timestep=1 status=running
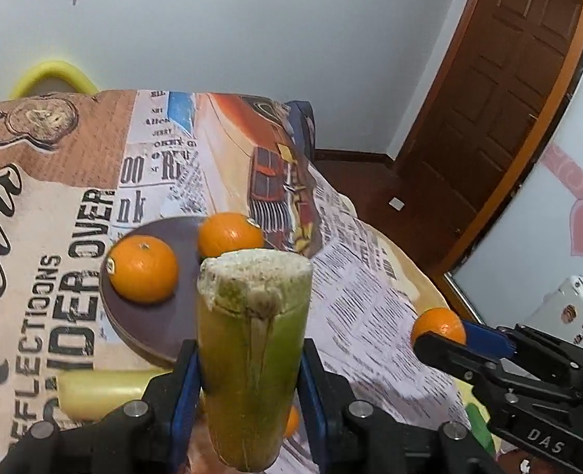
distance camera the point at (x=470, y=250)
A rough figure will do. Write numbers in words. one thousand two hundred forty-three millimetres
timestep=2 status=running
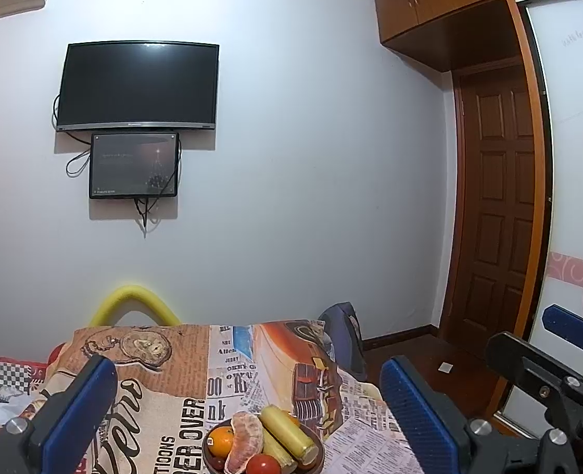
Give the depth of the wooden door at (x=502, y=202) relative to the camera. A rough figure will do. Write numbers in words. one thousand seven hundred sixty-six millimetres
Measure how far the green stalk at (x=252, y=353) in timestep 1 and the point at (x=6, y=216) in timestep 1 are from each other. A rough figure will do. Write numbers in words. three hundred fifty millimetres
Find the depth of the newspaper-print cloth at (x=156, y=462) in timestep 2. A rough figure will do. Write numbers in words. three hundred sixty-two millimetres
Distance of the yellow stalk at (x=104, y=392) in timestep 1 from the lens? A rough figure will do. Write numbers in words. one hundred sixty-nine millimetres
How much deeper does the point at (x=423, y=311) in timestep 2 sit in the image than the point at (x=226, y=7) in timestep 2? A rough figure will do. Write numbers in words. nine hundred four millimetres
